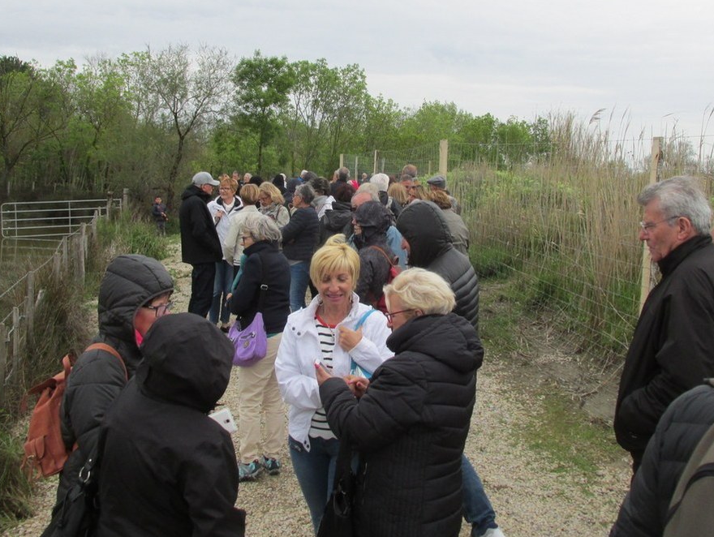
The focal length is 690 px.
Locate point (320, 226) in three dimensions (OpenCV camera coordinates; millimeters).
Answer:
(-420, -475, 7850)

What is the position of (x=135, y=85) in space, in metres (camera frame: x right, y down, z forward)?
(-10.12, -8.37, 31.34)

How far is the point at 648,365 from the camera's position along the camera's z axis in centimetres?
269

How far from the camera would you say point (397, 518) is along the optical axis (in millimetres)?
2484

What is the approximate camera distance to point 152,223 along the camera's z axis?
73.9 feet

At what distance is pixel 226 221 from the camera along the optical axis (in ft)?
26.9

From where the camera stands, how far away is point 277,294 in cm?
473

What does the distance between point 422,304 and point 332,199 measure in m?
6.68

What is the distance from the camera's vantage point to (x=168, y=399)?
2.05 m

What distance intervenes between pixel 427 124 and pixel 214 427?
56.9 m

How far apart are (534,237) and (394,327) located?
571 centimetres

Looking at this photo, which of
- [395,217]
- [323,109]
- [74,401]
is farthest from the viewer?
[323,109]

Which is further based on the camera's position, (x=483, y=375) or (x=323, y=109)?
(x=323, y=109)

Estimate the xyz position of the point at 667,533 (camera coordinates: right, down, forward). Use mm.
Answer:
(543, 464, 1232)

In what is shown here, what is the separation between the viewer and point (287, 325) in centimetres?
327

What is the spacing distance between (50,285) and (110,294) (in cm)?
604

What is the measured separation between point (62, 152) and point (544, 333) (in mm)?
38981

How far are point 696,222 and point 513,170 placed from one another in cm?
653

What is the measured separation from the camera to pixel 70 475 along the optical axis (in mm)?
2282

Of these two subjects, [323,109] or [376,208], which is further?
[323,109]

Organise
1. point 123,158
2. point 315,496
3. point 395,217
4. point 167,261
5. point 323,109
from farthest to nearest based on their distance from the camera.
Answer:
point 323,109 → point 123,158 → point 167,261 → point 395,217 → point 315,496

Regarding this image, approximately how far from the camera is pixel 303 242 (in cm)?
752

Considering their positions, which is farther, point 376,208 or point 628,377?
point 376,208
